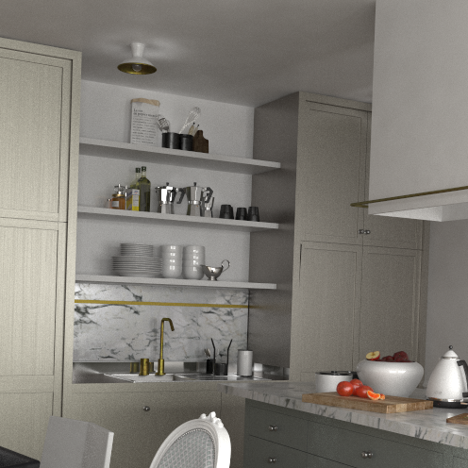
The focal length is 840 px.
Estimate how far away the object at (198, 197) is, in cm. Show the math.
Edges: (178, 200), (213, 200)
Real size ~ 21.1 cm
Apparent size = 213 - 178 = 35 px
Depth = focal length * real size / apparent size = 840 * 21.1 / 35 = 506.4 cm
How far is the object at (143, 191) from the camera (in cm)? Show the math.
Edges: (139, 168), (147, 211)
Real size ~ 26.0 cm
Apparent size = sqrt((147 - 139)**2 + (211 - 168)**2) = 44 px
Depth = focal length * real size / apparent size = 840 * 26.0 / 44 = 496.4 cm
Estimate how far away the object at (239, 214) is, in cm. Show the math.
Edges: (219, 211), (259, 214)
Real size ~ 24.6 cm
Apparent size = sqrt((259 - 219)**2 + (214 - 211)**2) = 40 px
Depth = focal length * real size / apparent size = 840 * 24.6 / 40 = 516.6 cm
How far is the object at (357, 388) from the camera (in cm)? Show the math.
Edges: (336, 389), (384, 395)
Real size ~ 18.5 cm
Apparent size = sqrt((384 - 336)**2 + (395 - 389)**2) = 48 px
Depth = focal length * real size / apparent size = 840 * 18.5 / 48 = 323.8 cm
